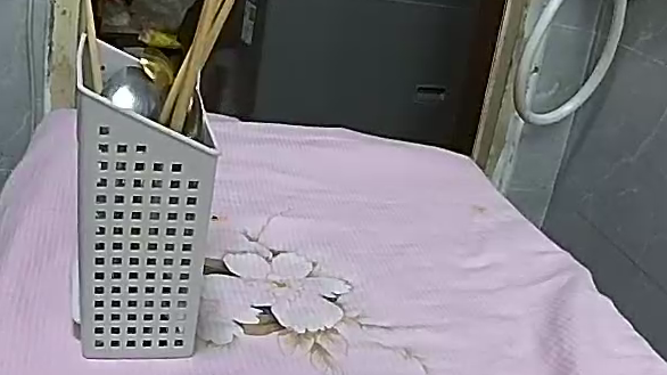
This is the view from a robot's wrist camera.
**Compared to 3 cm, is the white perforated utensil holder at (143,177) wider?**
yes

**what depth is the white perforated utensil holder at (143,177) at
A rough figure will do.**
around 36 cm

